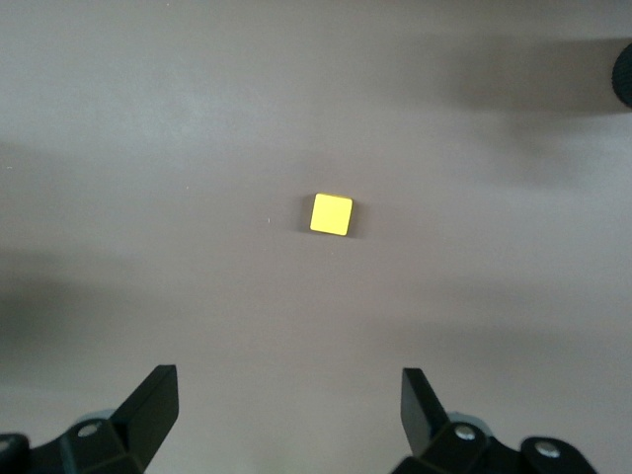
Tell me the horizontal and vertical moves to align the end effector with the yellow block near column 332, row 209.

Right 3.3 centimetres and up 5.7 centimetres.

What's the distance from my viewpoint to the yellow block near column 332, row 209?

51.9 centimetres.

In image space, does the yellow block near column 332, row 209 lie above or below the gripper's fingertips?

Above.

